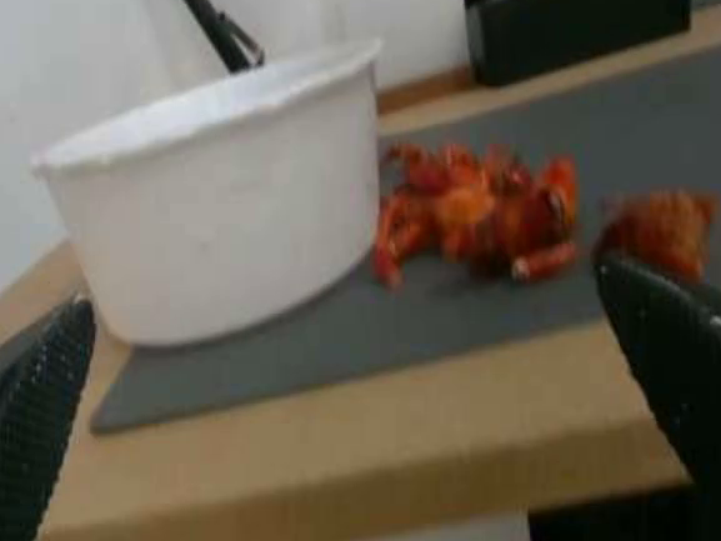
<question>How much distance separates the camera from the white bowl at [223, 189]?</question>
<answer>The depth is 29.2 centimetres.</answer>
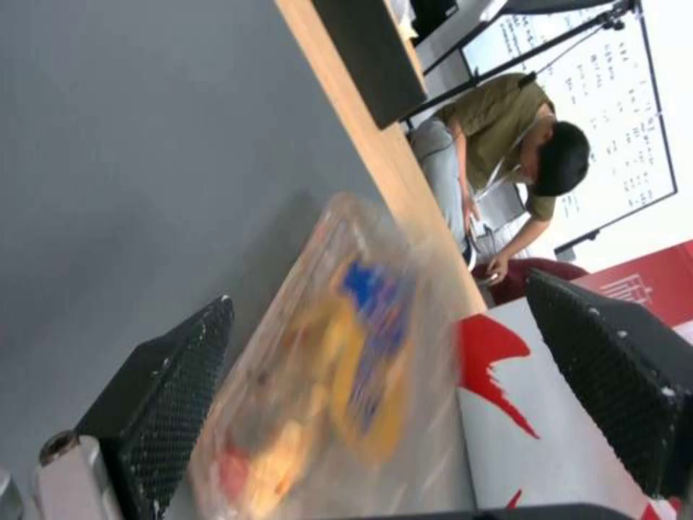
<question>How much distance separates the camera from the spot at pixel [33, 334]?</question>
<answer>The depth is 12.2 centimetres.</answer>
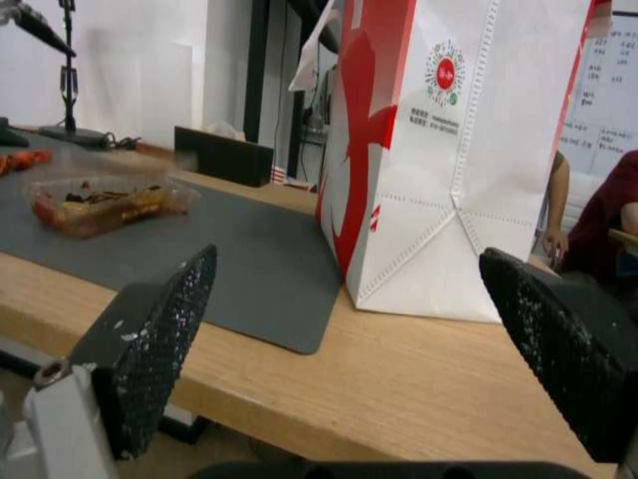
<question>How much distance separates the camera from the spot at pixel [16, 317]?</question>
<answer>The depth is 25.3 centimetres.</answer>
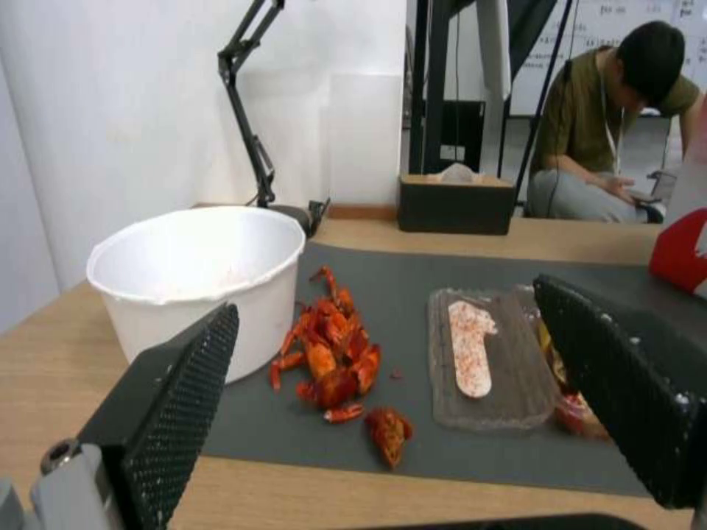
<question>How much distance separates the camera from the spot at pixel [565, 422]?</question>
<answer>The depth is 32.4 centimetres.</answer>
